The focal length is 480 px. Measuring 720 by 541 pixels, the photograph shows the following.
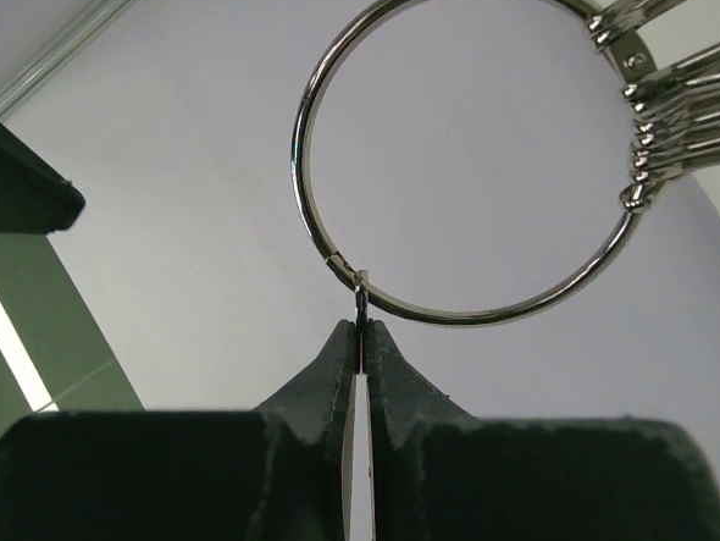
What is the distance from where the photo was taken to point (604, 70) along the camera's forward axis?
62.8cm

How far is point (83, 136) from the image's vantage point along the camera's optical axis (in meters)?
0.856

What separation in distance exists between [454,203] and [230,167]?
14.45 inches

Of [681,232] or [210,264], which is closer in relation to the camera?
[681,232]

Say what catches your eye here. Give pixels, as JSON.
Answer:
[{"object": "keyring", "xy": [300, 149]}]

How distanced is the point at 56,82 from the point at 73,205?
0.940 meters

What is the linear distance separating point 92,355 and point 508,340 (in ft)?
4.561

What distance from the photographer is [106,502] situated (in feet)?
0.102

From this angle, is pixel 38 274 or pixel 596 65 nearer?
pixel 596 65

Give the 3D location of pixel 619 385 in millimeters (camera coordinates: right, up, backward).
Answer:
(357, -158, -649)

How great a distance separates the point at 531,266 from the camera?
670 millimetres

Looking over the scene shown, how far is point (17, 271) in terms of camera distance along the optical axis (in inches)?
62.48

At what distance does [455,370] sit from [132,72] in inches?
28.82

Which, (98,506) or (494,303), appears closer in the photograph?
(98,506)

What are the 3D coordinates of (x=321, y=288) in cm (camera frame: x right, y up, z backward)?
(-6.0, -2.9, -75.3)

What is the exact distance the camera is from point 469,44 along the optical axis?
2.204 ft

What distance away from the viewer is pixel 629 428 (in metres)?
0.034

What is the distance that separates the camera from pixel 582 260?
2.137ft
